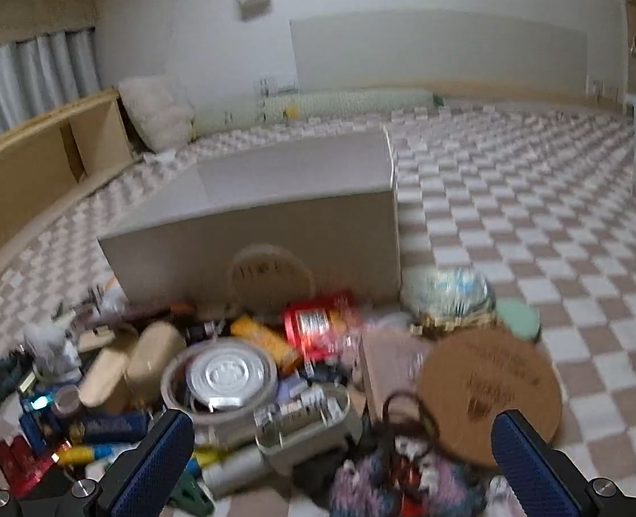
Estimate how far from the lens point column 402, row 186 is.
Around 573 millimetres.
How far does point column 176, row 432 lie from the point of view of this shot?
Roughly 94 millimetres from the viewpoint.
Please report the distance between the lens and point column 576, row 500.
48 millimetres.
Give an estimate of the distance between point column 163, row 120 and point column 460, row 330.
Straight line: 1184 millimetres.
